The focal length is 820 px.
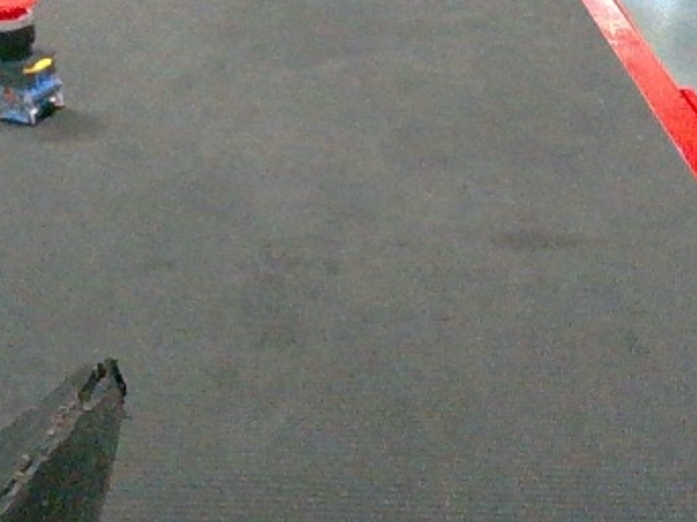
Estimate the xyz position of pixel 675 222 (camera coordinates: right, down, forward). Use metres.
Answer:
(0.172, -0.020, 0.424)

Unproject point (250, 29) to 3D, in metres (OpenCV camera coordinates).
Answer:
(-0.081, -0.193, 0.671)

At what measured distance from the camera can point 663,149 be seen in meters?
0.491

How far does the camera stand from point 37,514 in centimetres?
8.3

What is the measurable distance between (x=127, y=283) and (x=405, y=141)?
0.201 m

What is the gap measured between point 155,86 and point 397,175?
8.12 inches

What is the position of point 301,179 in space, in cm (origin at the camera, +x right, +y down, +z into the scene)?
(-2.6, -4.6, 46.0)

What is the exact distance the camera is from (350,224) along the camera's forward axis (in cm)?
42.1

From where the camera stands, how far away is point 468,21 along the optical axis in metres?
0.689

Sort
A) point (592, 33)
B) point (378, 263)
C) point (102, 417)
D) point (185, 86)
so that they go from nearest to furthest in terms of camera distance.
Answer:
point (102, 417) → point (378, 263) → point (185, 86) → point (592, 33)

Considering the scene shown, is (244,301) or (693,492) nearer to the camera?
(693,492)

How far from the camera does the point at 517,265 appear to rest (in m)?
0.393

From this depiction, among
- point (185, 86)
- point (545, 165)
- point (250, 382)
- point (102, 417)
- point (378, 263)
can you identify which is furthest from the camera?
point (185, 86)

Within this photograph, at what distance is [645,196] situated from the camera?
446 mm

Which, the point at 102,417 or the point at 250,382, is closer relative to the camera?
the point at 102,417

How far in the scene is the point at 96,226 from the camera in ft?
1.378

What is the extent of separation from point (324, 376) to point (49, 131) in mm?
278

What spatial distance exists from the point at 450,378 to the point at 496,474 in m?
0.047

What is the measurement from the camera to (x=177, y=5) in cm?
72.3

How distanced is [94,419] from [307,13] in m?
0.652

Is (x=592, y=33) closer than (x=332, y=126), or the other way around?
(x=332, y=126)

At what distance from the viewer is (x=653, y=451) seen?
0.302 metres

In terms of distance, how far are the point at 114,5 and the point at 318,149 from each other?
342mm
